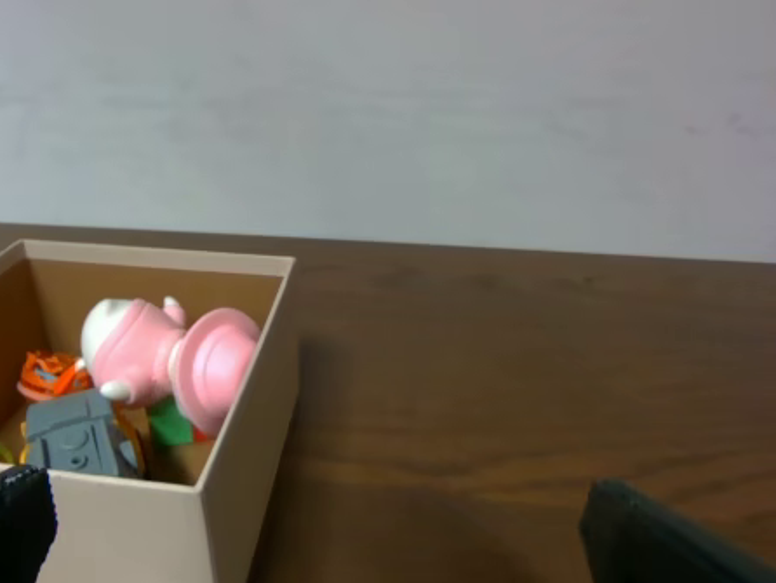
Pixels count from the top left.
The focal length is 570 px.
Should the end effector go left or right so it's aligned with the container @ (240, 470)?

Left

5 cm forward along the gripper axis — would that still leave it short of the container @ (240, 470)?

Yep

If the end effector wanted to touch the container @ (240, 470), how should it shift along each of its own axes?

3.1 cm left, then 8.9 cm down, then 11.6 cm forward

